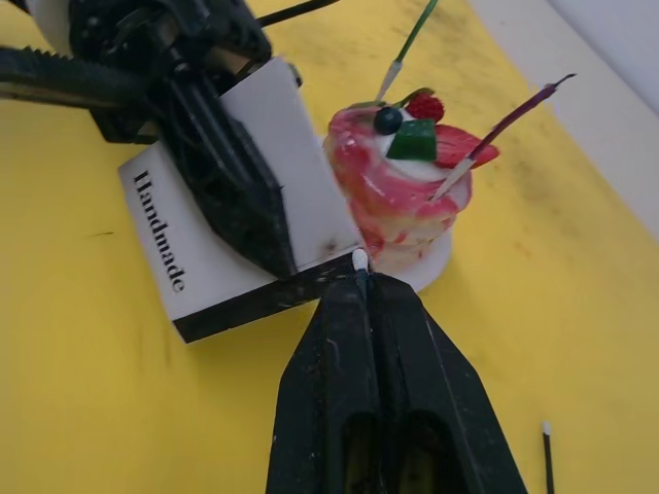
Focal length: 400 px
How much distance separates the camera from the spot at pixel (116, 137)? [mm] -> 150
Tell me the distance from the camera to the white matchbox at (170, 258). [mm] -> 156
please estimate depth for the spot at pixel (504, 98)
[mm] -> 416
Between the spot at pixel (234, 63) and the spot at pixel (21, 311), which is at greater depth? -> spot at pixel (21, 311)
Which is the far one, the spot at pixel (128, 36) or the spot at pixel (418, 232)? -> spot at pixel (418, 232)
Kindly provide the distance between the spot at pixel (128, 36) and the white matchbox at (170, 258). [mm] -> 78
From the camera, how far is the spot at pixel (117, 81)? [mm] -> 131
